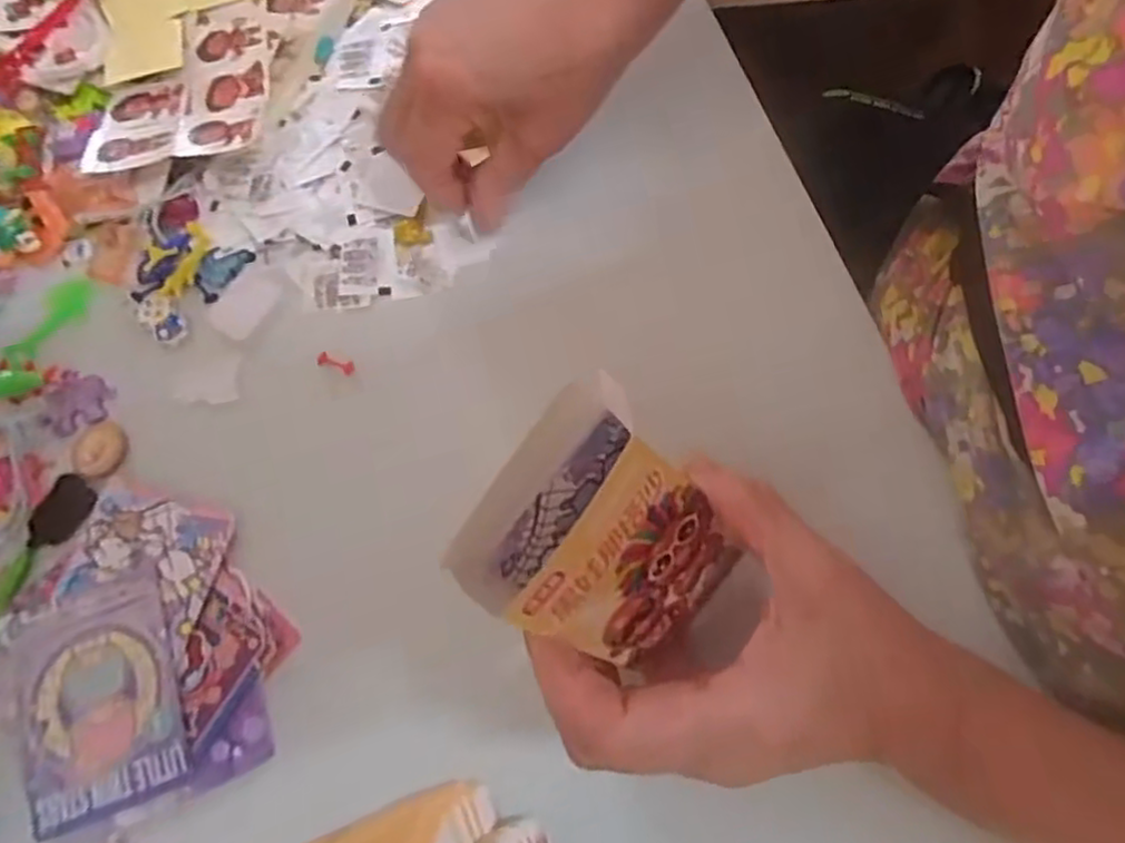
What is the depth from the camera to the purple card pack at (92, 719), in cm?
29.2
